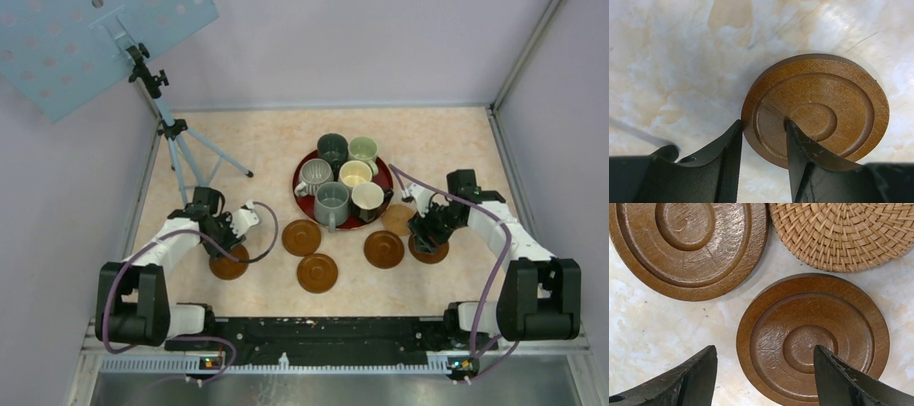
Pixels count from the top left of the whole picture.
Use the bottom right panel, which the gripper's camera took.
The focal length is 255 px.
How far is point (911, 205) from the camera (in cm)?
14.8
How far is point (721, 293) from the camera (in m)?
0.18
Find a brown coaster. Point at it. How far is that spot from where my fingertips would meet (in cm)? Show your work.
Where the fingertips would meet: at (764, 352), depth ≈ 14.9 cm
Brown coaster: at (685, 233), depth ≈ 16.9 cm
Ahead = object depth − fingertip depth = 16.9 − 14.9 = 2.0 cm
Right of the fingertips ≈ -5.4 cm
Down from the fingertips ≈ -7.6 cm
Total distance = √(ahead² + right² + down²) = √(2.0² + (-5.4)² + (-7.6)²) = 9.5 cm
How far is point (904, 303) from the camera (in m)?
0.17
